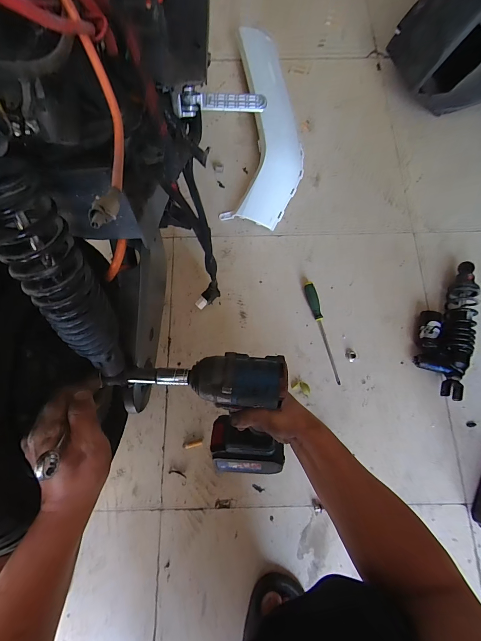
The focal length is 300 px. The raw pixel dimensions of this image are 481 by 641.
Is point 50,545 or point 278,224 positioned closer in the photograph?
point 50,545

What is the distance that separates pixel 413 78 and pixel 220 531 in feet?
3.723

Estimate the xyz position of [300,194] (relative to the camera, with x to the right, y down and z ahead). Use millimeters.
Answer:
(154, -320, 755)

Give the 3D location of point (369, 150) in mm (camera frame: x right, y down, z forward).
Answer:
(339, -448, 779)

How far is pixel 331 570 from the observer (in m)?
0.544

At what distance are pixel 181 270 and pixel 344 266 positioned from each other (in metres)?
0.381

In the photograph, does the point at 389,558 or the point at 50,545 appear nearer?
the point at 50,545

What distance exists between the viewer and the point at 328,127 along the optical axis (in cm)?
78.4

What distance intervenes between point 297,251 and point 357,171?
0.939ft

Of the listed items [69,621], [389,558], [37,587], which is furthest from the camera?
[69,621]

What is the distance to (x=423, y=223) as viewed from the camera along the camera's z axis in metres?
0.738

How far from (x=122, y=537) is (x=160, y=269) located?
51.3 cm

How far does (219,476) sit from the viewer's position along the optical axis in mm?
590

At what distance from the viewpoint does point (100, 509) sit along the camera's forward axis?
0.579 metres

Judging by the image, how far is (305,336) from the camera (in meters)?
0.663

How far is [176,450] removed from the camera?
0.605 metres

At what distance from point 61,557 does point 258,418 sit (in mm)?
229

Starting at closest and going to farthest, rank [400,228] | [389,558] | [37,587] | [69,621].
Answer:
[37,587] < [389,558] < [69,621] < [400,228]

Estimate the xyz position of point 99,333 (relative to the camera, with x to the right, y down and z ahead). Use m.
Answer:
(-0.142, 0.013, 0.298)

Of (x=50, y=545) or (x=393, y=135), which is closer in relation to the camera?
(x=50, y=545)

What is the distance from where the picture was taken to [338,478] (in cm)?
37.3

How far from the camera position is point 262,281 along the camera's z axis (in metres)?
0.703

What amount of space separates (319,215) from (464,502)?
2.226 feet
